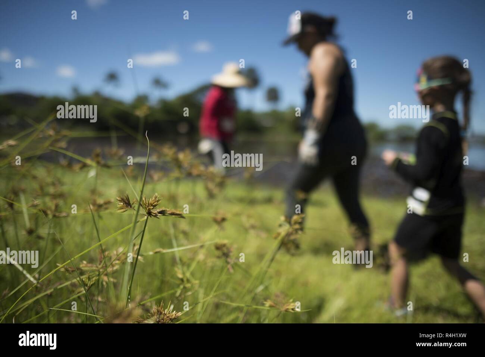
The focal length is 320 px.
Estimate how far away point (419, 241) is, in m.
1.596
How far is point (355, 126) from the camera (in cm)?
205.8
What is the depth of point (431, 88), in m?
1.602
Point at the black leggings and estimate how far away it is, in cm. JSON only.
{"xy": [340, 182], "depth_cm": 219.0}
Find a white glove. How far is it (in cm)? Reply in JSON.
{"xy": [309, 148], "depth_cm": 202.0}
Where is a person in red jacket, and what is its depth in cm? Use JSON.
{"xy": [219, 114], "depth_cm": 337.6}
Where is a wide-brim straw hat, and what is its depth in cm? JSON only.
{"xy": [230, 77], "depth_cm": 365.3}
